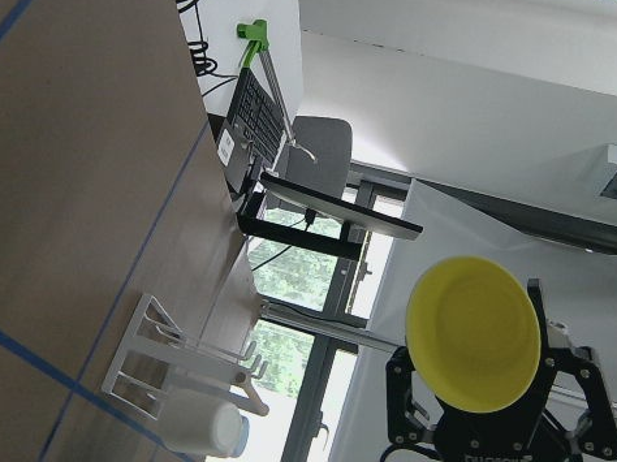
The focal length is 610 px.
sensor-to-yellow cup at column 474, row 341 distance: 40 cm
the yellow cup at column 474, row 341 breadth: 8 cm
